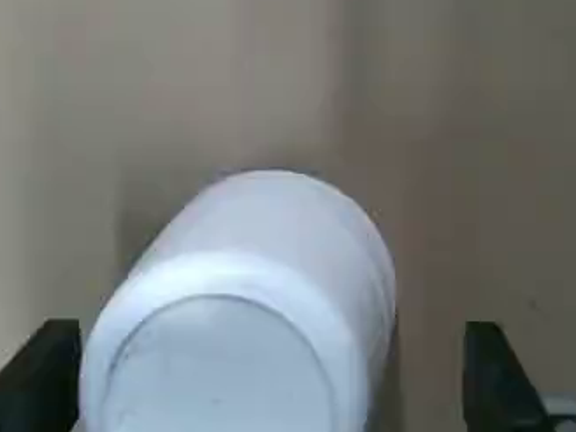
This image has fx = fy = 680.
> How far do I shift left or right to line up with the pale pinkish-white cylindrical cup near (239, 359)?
Left by 0.5 cm
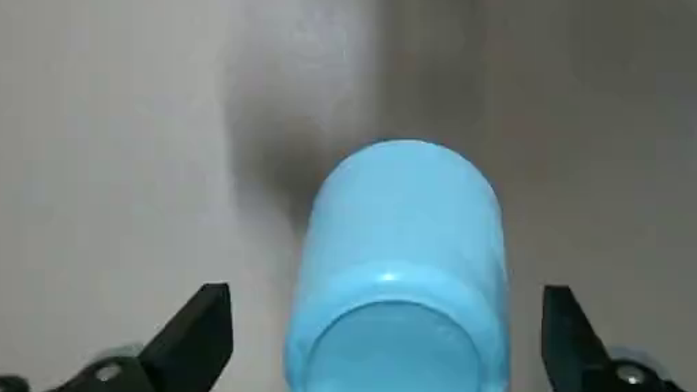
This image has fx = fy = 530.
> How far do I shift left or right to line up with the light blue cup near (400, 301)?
Right by 0.5 cm
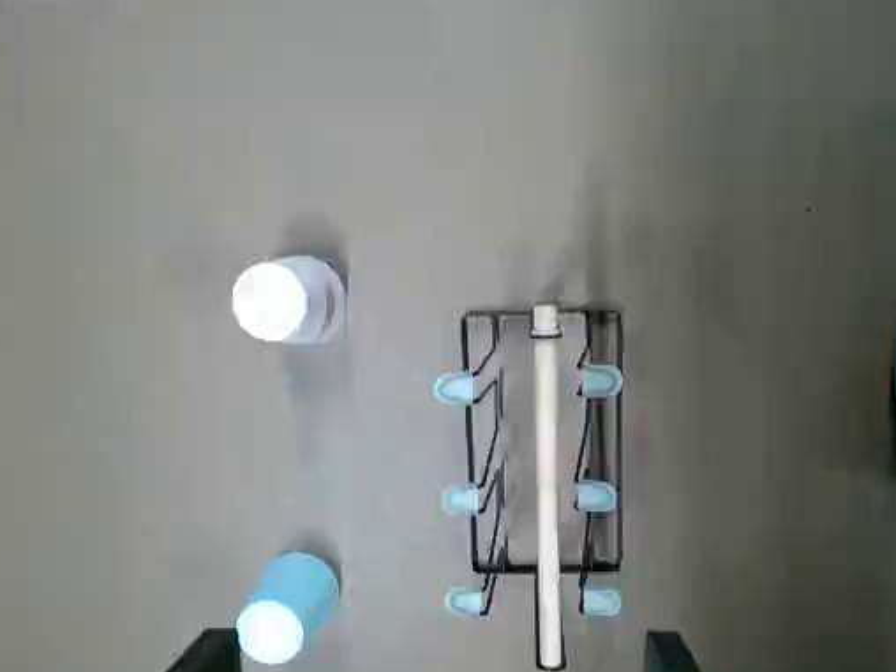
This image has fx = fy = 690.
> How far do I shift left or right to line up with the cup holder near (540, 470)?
Right by 3.9 cm
